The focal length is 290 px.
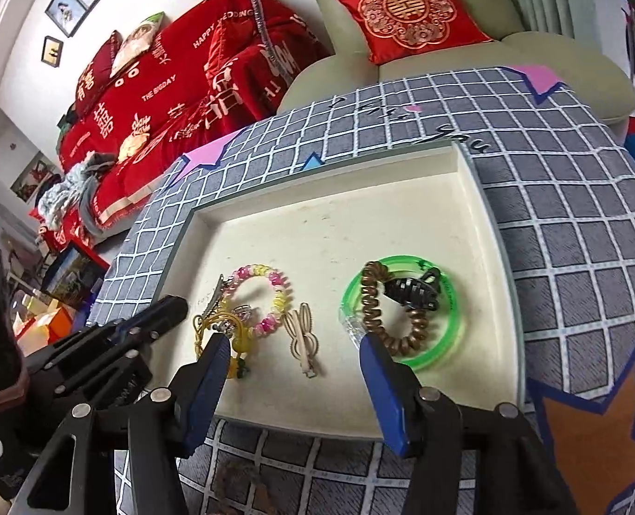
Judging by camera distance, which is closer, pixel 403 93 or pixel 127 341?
pixel 127 341

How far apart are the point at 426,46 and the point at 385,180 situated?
0.739 metres

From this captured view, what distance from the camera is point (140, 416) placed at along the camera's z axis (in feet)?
0.193

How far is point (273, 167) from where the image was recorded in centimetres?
35.1

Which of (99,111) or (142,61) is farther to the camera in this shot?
(99,111)

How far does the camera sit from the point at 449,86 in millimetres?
312

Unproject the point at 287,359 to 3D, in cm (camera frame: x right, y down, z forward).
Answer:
(-2.0, 7.2, 19.1)

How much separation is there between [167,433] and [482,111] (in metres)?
0.379

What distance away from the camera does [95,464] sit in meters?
0.041

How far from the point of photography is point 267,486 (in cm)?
14.1

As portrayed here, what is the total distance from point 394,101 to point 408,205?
7.86 inches

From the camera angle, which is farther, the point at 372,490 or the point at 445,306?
the point at 445,306

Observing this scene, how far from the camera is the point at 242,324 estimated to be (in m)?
0.211

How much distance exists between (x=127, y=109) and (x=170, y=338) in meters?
1.925

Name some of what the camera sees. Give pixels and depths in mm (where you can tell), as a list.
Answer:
- green bangle [450, 327]
- bead bracelet [265, 295]
- beige clip [304, 340]: 193 mm

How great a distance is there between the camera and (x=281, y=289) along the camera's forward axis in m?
0.221

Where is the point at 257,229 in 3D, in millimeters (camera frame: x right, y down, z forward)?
(-61, -29, 287)

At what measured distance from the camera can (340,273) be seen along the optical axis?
0.215 meters
